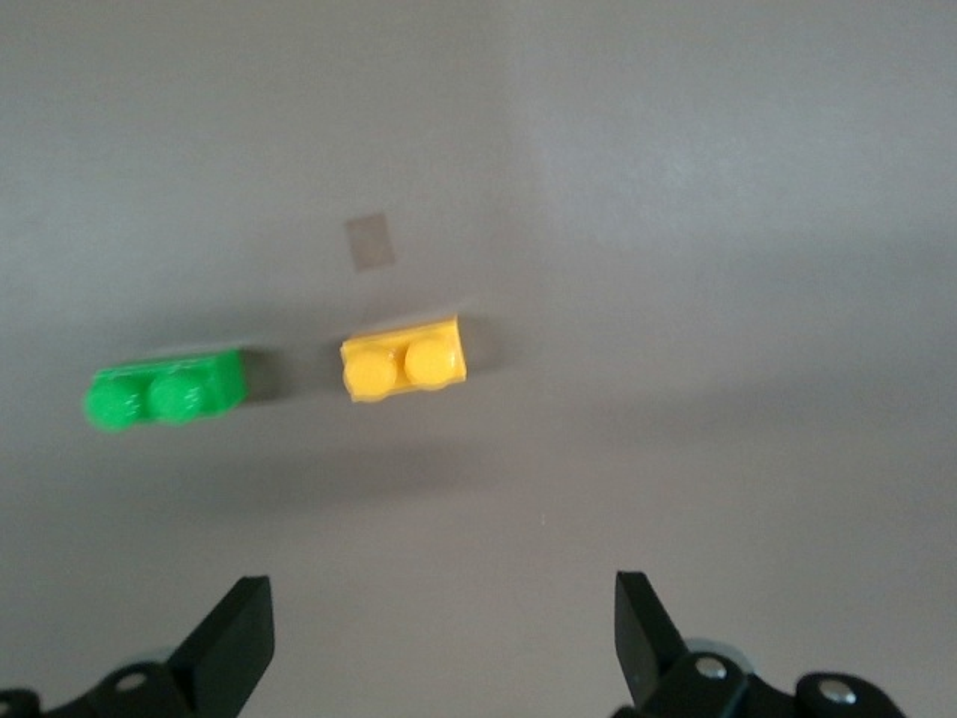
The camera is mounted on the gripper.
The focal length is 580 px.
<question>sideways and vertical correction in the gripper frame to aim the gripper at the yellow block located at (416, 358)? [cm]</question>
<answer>left 2.4 centimetres, then up 5.4 centimetres</answer>
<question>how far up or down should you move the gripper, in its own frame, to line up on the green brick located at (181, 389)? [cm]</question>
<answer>up 3.8 centimetres</answer>
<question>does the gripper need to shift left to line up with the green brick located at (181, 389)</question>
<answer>yes</answer>
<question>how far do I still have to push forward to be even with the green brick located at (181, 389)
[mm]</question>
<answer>137 millimetres</answer>
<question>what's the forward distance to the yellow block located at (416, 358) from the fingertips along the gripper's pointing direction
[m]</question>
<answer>0.136 metres</answer>
